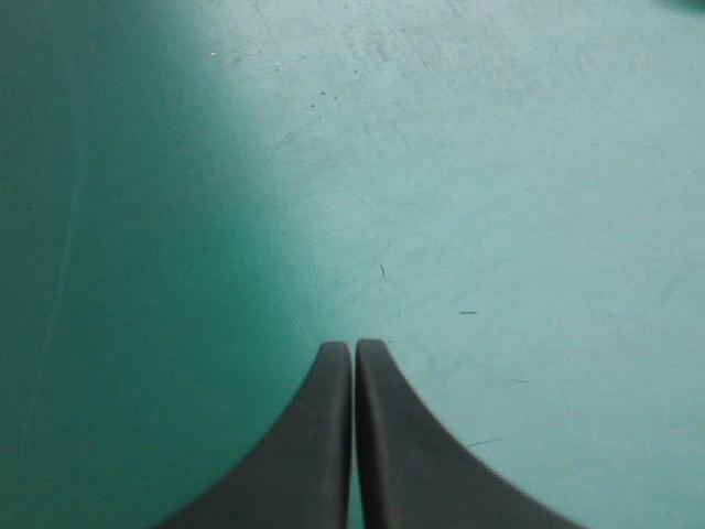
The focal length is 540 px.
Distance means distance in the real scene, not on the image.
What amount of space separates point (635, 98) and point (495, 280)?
15.9cm

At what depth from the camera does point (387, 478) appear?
69mm

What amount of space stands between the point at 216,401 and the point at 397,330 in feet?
0.325

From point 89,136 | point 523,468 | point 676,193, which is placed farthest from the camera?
point 89,136

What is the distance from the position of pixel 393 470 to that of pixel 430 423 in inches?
0.60

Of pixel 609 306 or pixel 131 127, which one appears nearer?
pixel 609 306

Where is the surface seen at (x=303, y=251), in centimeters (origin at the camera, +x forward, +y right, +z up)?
(31.8, -2.6, -0.9)

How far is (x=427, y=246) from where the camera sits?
30.9 centimetres

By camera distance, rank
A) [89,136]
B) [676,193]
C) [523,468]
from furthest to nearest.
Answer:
[89,136] > [676,193] > [523,468]

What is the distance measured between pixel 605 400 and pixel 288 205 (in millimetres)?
201

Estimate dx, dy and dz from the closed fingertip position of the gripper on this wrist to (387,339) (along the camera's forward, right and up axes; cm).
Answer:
(16.4, 1.9, -2.2)

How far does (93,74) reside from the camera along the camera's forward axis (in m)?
0.423

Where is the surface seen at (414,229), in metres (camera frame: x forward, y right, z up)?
(0.316, 0.039, 0.004)

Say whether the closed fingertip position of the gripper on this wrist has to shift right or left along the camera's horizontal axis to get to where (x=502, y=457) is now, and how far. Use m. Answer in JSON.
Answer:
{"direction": "right", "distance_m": 0.069}

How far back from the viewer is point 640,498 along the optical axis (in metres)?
0.235

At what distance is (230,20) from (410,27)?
14.5 cm

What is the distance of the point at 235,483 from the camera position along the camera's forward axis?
2.66 inches

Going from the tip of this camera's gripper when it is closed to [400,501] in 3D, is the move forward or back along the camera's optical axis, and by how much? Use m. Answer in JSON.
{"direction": "back", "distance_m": 0.058}

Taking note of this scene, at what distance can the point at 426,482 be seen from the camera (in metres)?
0.067

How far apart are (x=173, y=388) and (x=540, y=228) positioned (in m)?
0.216

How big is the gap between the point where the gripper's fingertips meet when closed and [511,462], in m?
0.163

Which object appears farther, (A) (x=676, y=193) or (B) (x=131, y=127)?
(B) (x=131, y=127)

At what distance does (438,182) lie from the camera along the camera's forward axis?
33.1cm

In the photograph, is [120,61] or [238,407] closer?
[238,407]

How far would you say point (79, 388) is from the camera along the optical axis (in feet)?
0.948

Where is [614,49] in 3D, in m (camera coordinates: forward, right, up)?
(0.371, 0.179, 0.127)

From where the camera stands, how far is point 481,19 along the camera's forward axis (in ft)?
1.321
